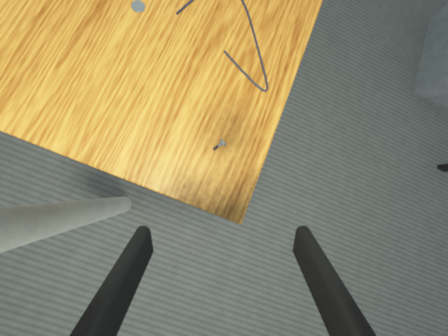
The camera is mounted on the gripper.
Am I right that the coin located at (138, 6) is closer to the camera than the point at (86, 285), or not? Yes
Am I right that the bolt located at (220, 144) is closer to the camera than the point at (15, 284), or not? Yes
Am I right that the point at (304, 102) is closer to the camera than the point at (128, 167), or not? No
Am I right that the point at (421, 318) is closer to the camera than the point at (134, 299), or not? No
